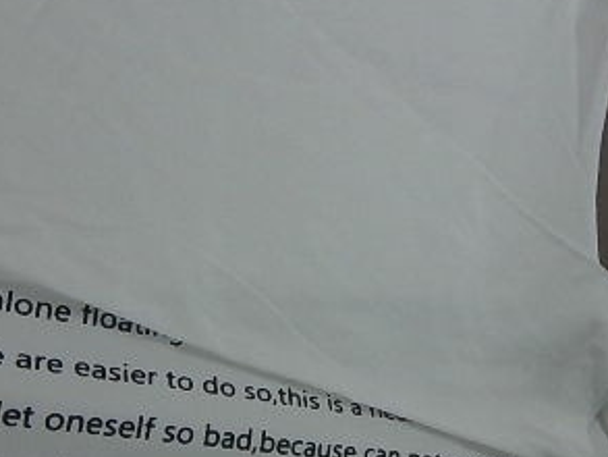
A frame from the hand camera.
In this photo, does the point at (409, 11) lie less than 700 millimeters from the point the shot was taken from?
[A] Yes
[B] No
[A] Yes
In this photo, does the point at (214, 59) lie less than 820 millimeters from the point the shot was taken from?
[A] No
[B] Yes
[B] Yes
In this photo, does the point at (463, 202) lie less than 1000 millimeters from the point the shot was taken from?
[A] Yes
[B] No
[A] Yes
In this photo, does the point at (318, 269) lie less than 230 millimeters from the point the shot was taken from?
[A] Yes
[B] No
[B] No
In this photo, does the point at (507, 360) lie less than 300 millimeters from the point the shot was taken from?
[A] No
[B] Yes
[A] No
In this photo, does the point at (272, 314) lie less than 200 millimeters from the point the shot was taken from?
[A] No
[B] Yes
[A] No
